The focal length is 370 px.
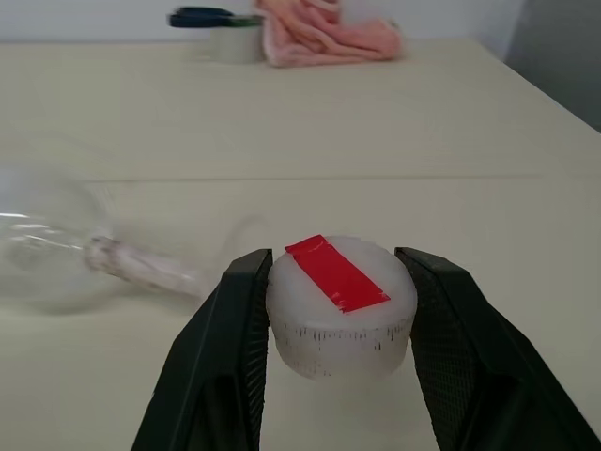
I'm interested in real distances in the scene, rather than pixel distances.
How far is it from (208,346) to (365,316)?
1.24 inches

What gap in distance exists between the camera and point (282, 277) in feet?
0.283

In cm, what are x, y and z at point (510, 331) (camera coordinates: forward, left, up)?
(6.4, -3.8, -1.9)

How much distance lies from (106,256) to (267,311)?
0.142 m

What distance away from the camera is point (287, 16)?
19.35 inches

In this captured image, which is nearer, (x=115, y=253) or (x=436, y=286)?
(x=436, y=286)

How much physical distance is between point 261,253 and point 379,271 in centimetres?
3.0

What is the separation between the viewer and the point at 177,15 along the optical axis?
50.4cm

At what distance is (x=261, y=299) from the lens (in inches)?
3.14

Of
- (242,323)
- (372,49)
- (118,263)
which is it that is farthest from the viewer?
(372,49)

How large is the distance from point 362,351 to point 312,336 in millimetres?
11

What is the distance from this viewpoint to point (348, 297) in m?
0.078

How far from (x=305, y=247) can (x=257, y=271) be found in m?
0.017

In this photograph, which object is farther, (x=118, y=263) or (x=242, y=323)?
(x=118, y=263)

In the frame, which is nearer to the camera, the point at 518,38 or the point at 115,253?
the point at 115,253

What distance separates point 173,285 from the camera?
188mm

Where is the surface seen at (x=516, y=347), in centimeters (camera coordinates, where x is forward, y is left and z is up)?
(6.3, -3.8, -2.1)

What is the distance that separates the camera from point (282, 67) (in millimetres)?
514

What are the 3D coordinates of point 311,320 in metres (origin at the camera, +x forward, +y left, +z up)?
(0.075, -0.004, -0.019)

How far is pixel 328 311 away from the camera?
0.076 m

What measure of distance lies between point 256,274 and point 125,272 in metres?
0.137

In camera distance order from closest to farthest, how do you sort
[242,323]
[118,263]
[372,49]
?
[242,323]
[118,263]
[372,49]

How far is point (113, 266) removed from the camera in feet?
0.629
